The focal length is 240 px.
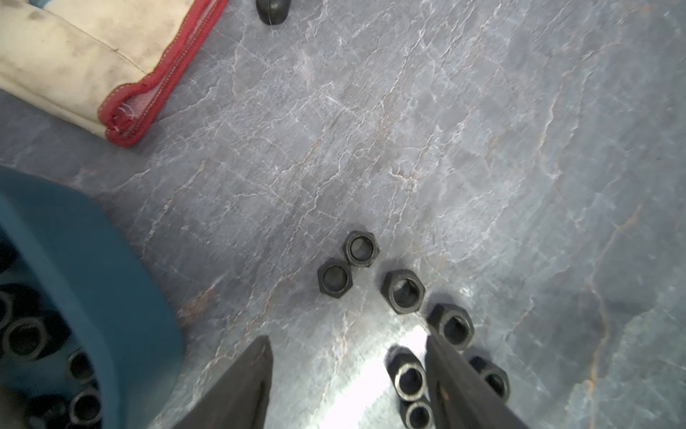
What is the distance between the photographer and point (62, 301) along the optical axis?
8.1 centimetres

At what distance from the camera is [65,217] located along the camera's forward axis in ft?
0.348

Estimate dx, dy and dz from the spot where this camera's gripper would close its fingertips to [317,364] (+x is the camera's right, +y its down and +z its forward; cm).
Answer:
(-1.8, 4.0, 5.6)

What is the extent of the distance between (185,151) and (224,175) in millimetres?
29

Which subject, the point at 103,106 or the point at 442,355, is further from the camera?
the point at 103,106

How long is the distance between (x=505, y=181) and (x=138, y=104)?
0.821 ft

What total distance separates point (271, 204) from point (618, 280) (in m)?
0.262

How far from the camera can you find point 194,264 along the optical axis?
0.149m

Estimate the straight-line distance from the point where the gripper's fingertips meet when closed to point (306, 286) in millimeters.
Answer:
66

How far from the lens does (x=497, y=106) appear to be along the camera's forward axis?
7.31 inches

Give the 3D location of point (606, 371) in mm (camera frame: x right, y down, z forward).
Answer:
(188, 109, 173)

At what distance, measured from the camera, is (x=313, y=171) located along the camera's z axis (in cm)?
16.4

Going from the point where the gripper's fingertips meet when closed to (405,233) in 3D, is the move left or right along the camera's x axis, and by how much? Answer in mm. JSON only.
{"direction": "right", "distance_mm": 41}

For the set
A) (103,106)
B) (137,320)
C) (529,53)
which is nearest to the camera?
(137,320)

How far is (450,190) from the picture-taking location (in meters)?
0.174

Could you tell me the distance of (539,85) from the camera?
0.192 metres

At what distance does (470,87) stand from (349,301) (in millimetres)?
174

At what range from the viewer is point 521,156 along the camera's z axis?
18.3cm

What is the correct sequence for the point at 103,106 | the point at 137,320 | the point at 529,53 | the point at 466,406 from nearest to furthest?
the point at 466,406 < the point at 137,320 < the point at 103,106 < the point at 529,53

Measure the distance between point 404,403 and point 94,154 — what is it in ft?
0.793

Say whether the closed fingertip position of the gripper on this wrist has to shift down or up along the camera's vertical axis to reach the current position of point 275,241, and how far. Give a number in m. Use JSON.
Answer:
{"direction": "up", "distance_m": 0.032}

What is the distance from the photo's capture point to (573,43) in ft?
0.658

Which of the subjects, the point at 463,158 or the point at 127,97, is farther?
the point at 463,158

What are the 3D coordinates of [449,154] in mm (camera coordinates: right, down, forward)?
(76, -39, 177)

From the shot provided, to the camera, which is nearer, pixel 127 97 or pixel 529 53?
pixel 127 97

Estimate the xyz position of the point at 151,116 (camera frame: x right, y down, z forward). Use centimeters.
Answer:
(-12.3, -5.6, 15.1)

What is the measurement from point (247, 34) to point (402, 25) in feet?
0.376
